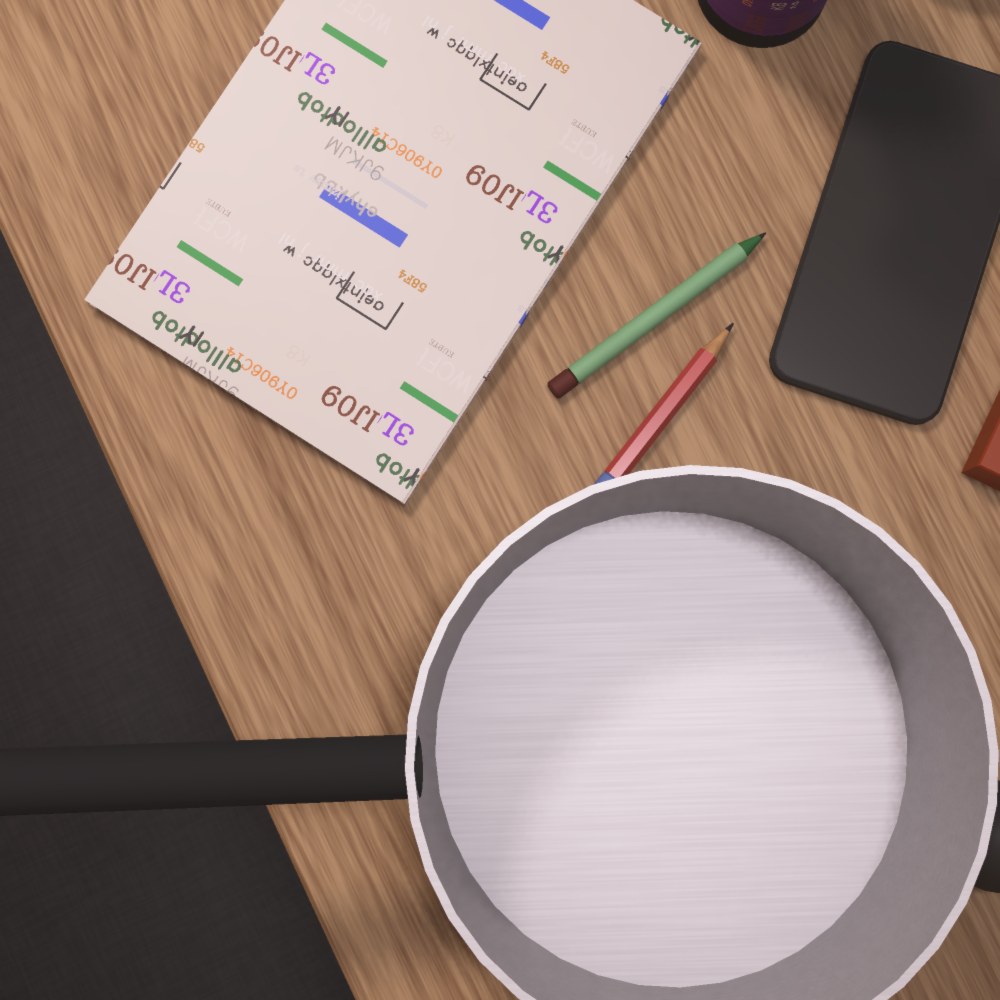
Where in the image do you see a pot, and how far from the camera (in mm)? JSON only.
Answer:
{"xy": [655, 751], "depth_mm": 717}

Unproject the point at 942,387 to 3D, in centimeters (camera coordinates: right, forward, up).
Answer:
(17.8, 72.6, 4.5)

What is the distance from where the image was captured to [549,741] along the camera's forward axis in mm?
717

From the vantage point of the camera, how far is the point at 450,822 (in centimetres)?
71.4

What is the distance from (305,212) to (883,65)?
0.244 m

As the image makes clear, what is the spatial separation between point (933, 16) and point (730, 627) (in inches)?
10.57

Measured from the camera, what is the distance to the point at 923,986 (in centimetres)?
71.2

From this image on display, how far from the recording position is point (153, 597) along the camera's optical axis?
146.3 centimetres

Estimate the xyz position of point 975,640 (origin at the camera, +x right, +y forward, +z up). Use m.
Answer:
(0.191, 0.724, -0.057)

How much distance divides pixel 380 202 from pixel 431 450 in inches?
4.08

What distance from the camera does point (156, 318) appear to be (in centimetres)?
72.7

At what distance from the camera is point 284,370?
72.5 cm

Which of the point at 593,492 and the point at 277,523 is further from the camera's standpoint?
the point at 277,523

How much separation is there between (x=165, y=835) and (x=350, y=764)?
2.912ft

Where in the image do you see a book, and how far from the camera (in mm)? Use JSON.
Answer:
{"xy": [388, 208], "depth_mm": 731}

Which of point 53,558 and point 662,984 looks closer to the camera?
point 662,984

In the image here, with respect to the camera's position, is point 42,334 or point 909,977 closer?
point 909,977

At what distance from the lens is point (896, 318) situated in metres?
0.729

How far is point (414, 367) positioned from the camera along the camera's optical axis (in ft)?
2.378
